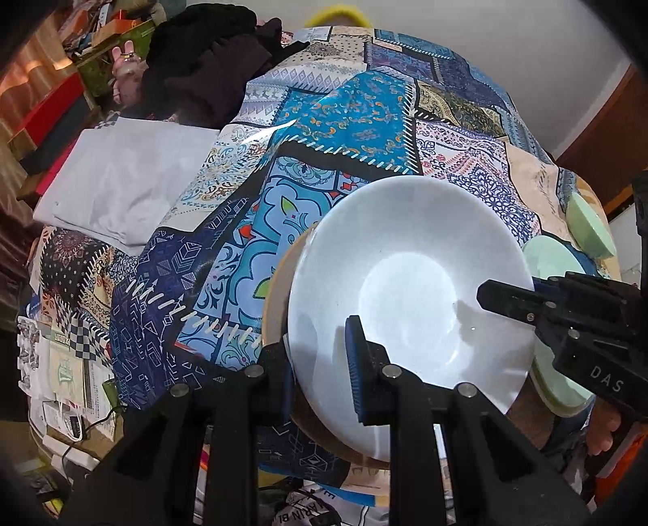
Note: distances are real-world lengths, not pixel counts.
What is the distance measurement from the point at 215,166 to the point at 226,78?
0.207 meters

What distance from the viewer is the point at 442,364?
133mm

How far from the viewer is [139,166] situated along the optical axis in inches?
13.54

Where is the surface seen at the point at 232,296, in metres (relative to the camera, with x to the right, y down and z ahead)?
(-0.063, 0.024, 0.160)

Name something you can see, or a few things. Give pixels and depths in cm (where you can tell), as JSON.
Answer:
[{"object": "white bowl", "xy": [409, 300], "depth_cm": 14.1}, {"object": "tan plate", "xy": [280, 279]}]

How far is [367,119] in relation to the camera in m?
0.291

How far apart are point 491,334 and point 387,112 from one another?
1.056ft

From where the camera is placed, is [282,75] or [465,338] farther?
[282,75]

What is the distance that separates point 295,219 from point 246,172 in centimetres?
14.4

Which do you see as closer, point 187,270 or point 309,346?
point 309,346

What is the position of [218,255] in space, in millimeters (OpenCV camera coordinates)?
(-84, -5, 184)

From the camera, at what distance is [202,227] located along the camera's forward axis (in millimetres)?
201

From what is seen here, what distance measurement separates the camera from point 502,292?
11.2 cm

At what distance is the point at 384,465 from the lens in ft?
0.297

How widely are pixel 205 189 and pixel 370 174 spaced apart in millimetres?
189

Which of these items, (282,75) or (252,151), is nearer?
(252,151)

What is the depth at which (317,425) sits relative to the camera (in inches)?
3.75

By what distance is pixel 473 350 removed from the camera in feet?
0.430
